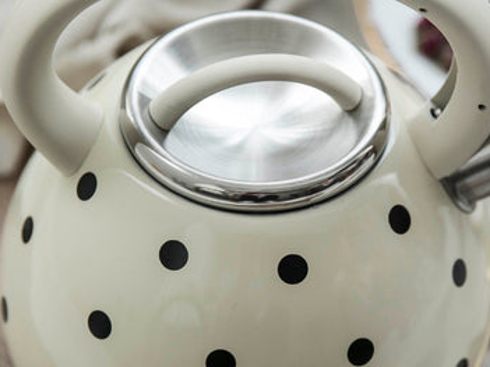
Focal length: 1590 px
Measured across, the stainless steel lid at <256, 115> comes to 11 centimeters.
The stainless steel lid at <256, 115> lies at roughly 65 centimeters from the camera.
